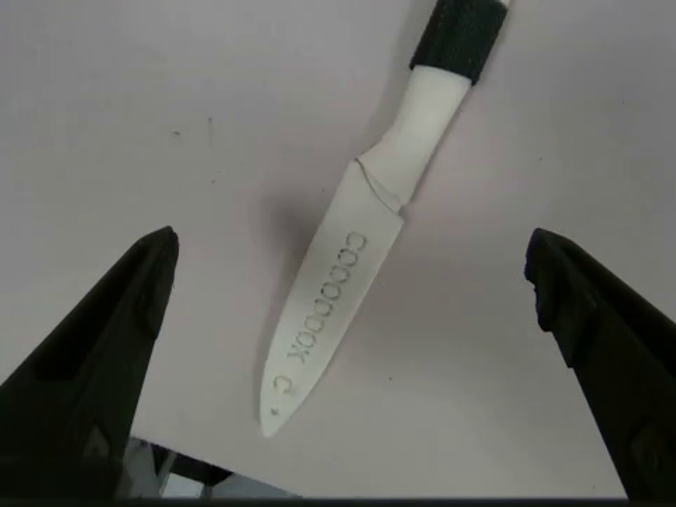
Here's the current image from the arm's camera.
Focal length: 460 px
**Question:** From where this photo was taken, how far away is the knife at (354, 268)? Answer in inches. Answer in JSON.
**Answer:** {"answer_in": 6.1}

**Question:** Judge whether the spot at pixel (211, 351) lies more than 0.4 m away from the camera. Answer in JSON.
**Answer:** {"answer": false}

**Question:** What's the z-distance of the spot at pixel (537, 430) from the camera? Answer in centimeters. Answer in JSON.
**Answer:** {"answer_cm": 18.3}

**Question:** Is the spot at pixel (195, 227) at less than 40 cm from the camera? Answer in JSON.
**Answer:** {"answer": true}

